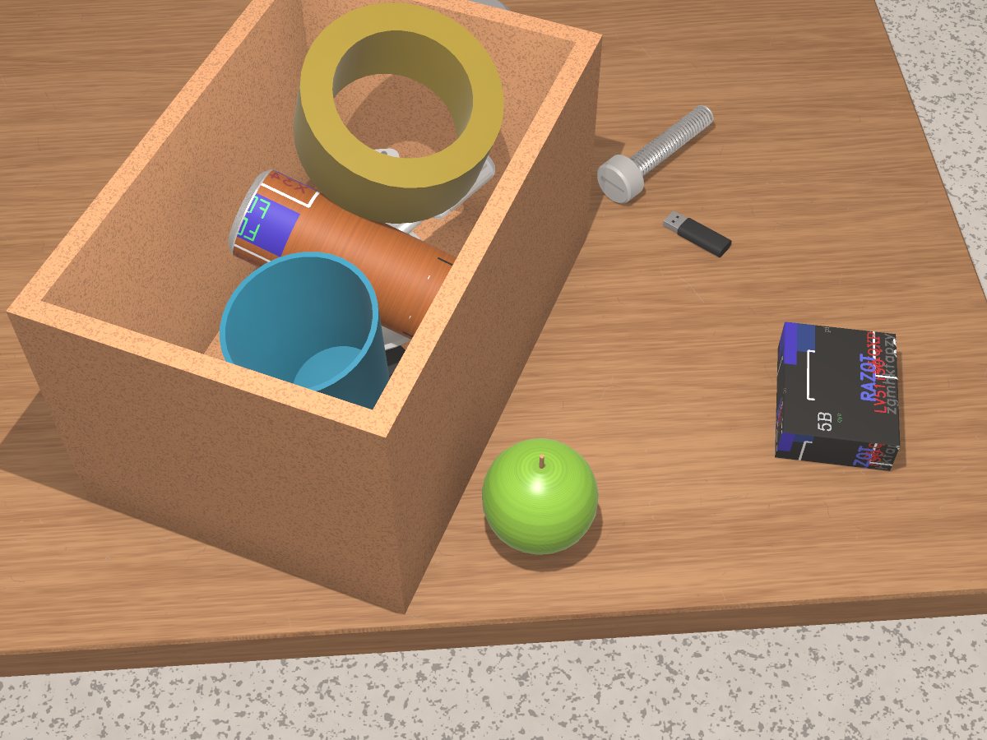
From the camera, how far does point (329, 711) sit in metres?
1.550

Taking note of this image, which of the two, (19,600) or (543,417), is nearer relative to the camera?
(19,600)

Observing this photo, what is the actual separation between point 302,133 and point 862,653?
109.5cm

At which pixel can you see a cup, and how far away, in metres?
[309,327], 0.762 metres

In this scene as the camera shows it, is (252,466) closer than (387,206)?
Yes

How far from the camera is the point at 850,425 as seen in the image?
80.0cm

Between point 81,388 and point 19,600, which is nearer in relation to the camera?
point 81,388

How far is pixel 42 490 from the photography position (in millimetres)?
806

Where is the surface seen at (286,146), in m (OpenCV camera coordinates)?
(-0.132, -0.143, 0.888)

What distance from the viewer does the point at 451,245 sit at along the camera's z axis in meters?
0.918

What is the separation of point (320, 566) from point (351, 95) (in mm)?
315

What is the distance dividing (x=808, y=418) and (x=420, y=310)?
0.234 meters

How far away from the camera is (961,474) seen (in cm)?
81.2

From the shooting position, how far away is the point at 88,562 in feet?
2.548

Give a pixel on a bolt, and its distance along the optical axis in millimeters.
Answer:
(632,169), 926 millimeters

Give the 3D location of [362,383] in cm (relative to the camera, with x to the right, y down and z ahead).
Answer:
(-6.7, 0.7, 70.6)

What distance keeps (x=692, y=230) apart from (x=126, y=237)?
377mm

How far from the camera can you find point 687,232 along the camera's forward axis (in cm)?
92.0

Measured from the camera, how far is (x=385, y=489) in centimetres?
65.9
